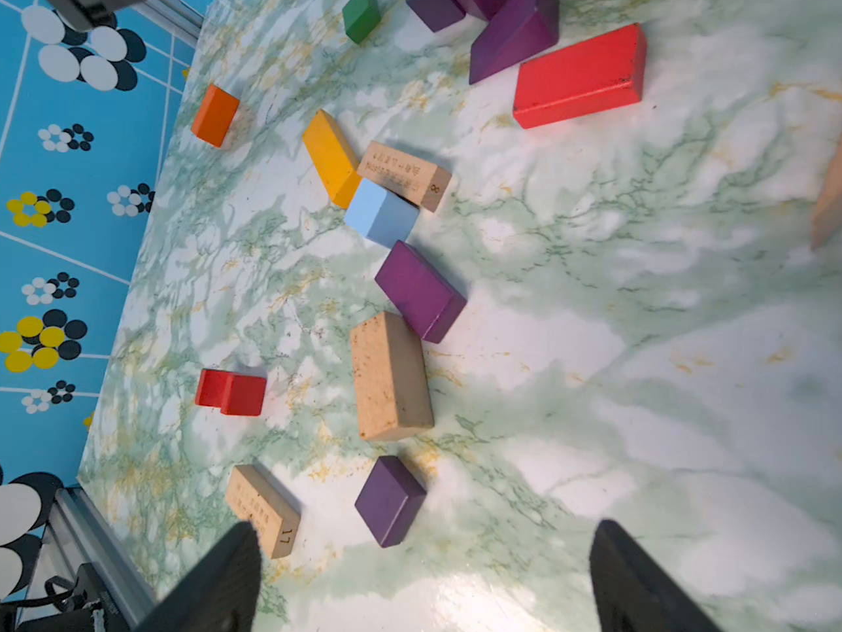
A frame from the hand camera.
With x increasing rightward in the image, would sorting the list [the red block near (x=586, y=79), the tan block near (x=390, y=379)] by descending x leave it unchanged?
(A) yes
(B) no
(A)
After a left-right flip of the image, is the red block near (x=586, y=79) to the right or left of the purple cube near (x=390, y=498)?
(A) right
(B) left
(B)
